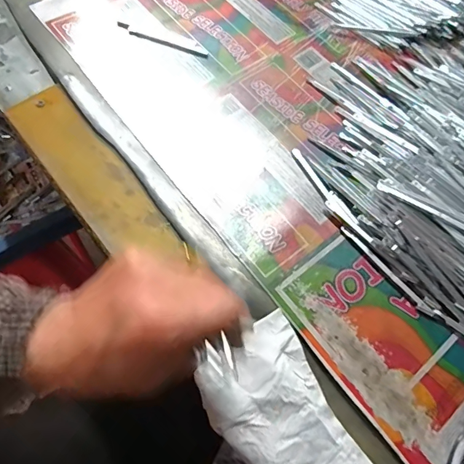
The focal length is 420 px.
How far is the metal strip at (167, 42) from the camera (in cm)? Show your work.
Edge pixels: (117, 26), (208, 55)
Physical span ≈ 10.2 cm
Apparent span = √((208 - 117)² + (55 - 26)²) = 96 px
Distance from the camera = focal length · physical span / apparent span = 420 · 10.2 / 96 = 44.6 cm
